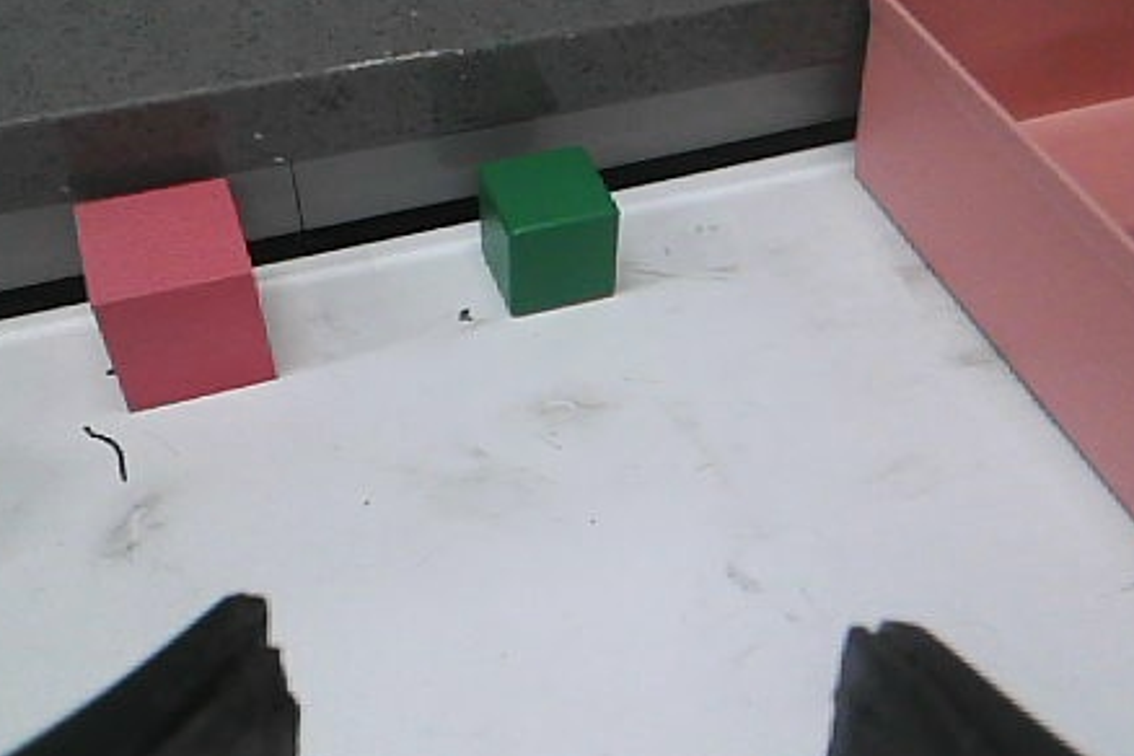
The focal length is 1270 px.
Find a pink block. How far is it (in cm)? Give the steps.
Position in the image: (164, 257)
Endpoints: (151, 193), (196, 396)
Size in pixels = sqrt((196 - 151)**2 + (396 - 193)**2) = 208 px
True size ~ 8.2 cm
Depth = focal length * true size / size in pixels = 1270 * 8.2 / 208 = 50.1 cm
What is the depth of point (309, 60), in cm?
51.3
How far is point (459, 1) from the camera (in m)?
0.548
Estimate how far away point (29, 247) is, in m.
0.535
